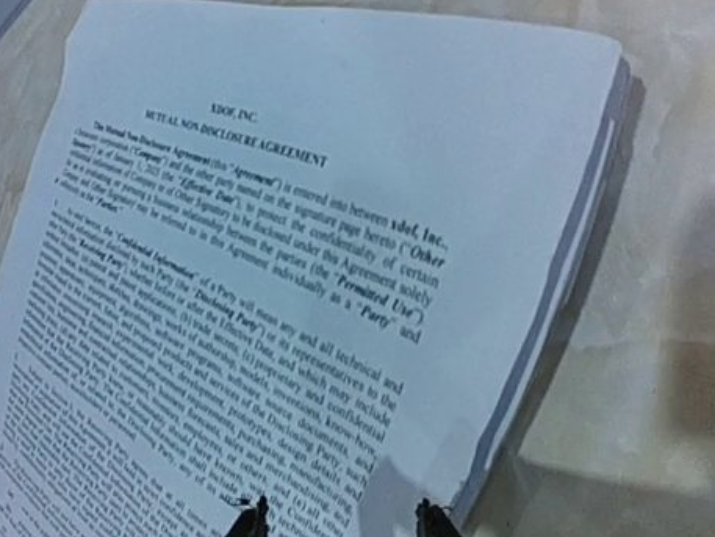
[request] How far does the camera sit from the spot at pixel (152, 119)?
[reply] 6.7 in
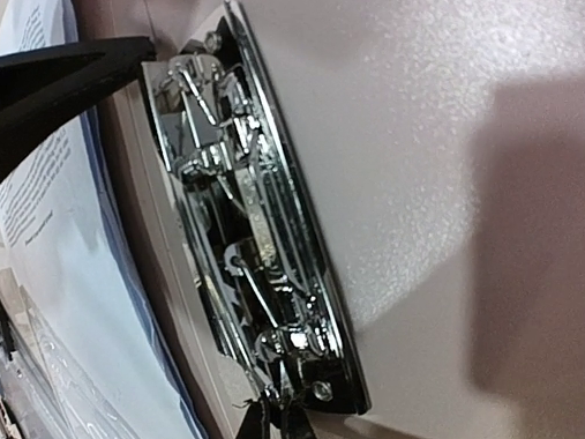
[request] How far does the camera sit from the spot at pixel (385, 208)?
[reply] 2.9 in
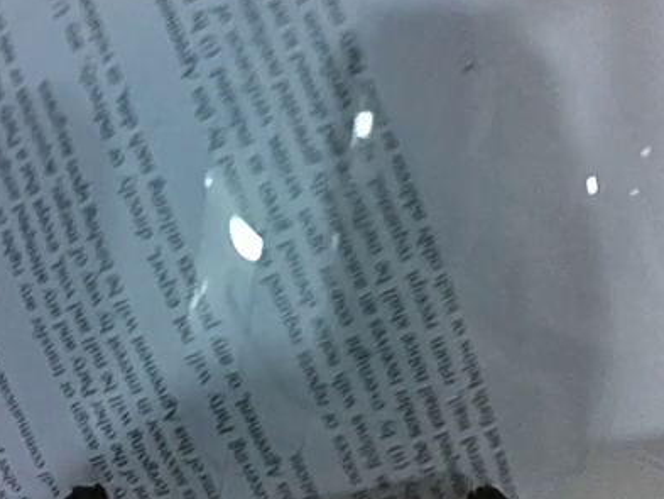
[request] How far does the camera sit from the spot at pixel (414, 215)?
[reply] 3.7 in
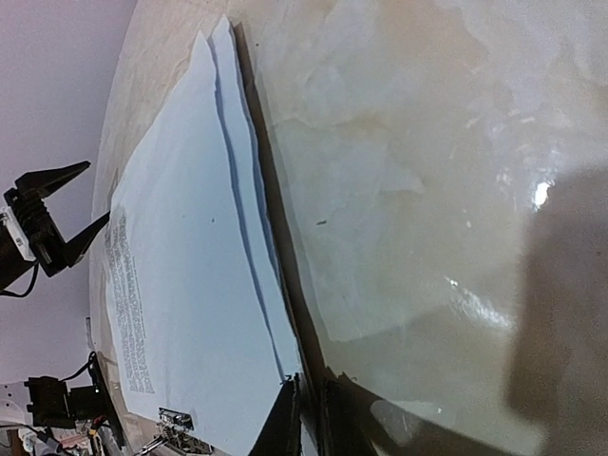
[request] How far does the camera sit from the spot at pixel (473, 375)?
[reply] 2.5 in
